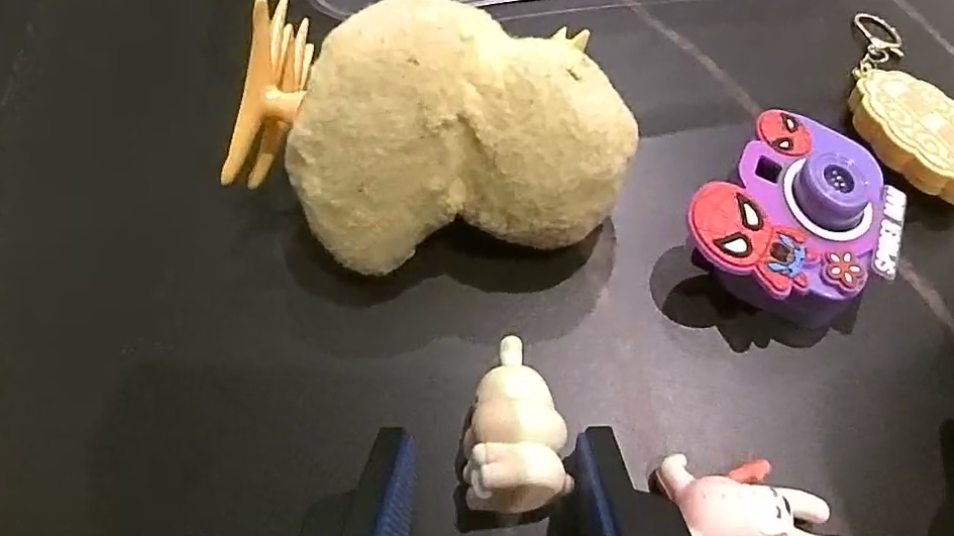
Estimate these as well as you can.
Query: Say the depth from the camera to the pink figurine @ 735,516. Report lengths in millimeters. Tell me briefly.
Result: 108mm or so.
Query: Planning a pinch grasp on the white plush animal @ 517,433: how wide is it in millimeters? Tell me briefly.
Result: 19mm or so.
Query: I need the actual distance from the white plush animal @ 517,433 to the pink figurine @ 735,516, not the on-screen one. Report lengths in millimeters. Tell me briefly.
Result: About 46mm, straight-line.
